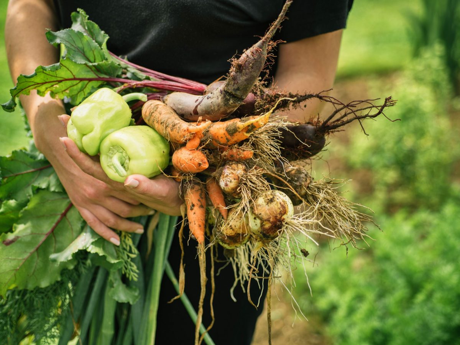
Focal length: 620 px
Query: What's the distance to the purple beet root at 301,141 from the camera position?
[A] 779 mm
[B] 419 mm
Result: [A]
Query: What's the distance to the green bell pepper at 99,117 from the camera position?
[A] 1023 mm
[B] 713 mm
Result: [B]
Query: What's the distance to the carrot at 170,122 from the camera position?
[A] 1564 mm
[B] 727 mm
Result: [B]
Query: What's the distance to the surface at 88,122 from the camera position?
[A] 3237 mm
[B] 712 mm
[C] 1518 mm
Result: [B]
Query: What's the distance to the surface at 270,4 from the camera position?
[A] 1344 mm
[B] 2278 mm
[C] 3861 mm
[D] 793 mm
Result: [D]
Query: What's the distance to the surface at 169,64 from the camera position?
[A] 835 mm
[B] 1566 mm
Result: [A]
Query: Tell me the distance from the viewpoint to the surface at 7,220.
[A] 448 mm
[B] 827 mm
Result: [B]
